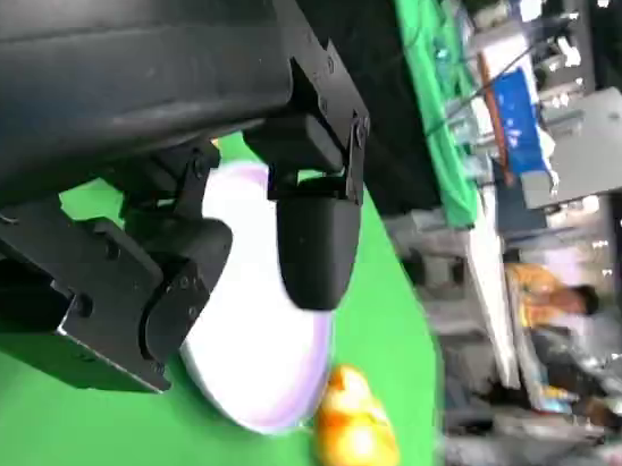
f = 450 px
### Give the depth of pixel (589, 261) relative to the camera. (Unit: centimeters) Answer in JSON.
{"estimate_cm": 396.2}

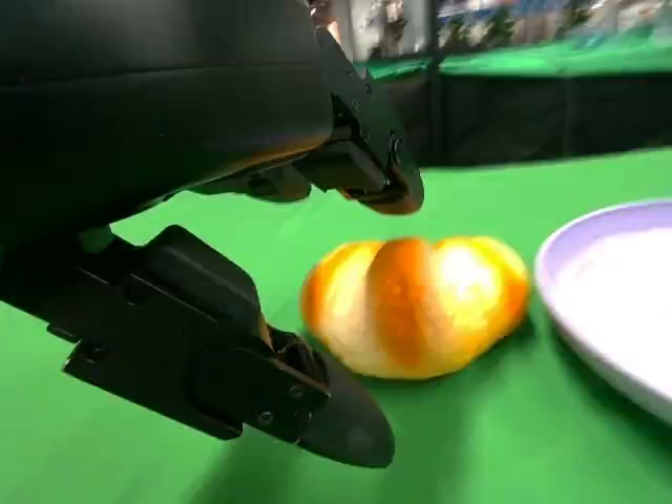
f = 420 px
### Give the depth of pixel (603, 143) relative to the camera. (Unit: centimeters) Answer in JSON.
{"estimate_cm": 76.2}

